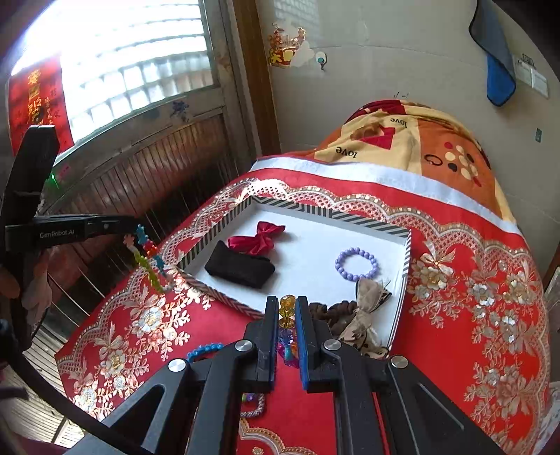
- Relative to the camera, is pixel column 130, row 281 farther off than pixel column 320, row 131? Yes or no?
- No
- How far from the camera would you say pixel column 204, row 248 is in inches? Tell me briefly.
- Pixel column 204, row 248 sits 14.5 in from the camera.
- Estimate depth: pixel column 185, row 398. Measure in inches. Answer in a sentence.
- The range from the camera to pixel column 185, row 398 is 1.9 in.
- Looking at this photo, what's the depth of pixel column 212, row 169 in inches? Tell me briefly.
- Pixel column 212, row 169 sits 25.9 in from the camera.
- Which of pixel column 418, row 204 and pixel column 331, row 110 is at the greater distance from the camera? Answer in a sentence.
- Of pixel column 418, row 204 and pixel column 331, row 110, the one with the larger depth is pixel column 331, row 110.
